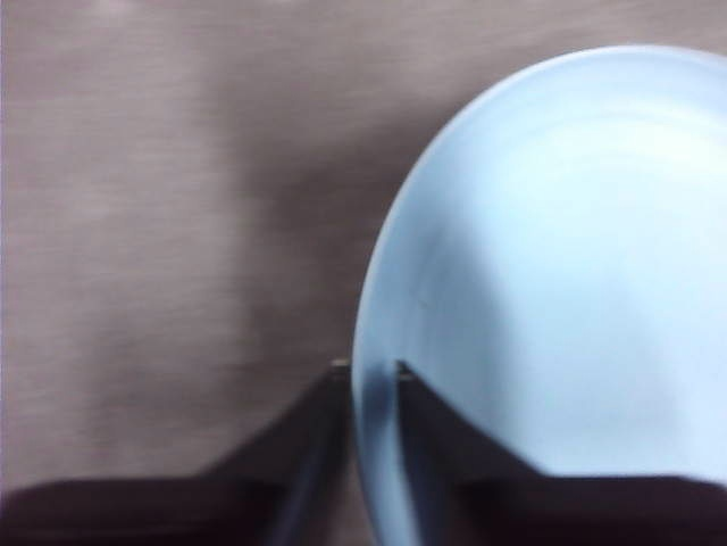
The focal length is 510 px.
Find the distance between the spot at pixel [424, 162] and the spot at pixel [270, 348].
(A) 13.2 centimetres
(B) 8.5 centimetres
(B) 8.5 centimetres
Find the distance between the spot at pixel [36, 266] and the spot at pixel [334, 42].
(A) 56.4 centimetres
(B) 14.9 centimetres
(C) 29.0 centimetres
(D) 109.8 centimetres
(B) 14.9 centimetres
Find the distance between the spot at pixel [65, 316] and the spot at pixel [324, 317].
(A) 5.2 centimetres
(B) 2.8 centimetres
(C) 9.6 centimetres
(D) 1.5 centimetres
(C) 9.6 centimetres
I want to know how far the spot at pixel [324, 317] is from the camera.
(A) 18.8 centimetres
(B) 12.7 centimetres
(C) 8.6 centimetres
(A) 18.8 centimetres
Which is closest to the camera between the spot at pixel [334, 42] and the spot at pixel [292, 344]?
(A) the spot at pixel [334, 42]
(B) the spot at pixel [292, 344]
(B) the spot at pixel [292, 344]
Ranking the spot at pixel [36, 266] and the spot at pixel [424, 162] by distance from the camera, which comes out farther?
(A) the spot at pixel [424, 162]
(B) the spot at pixel [36, 266]
(B) the spot at pixel [36, 266]
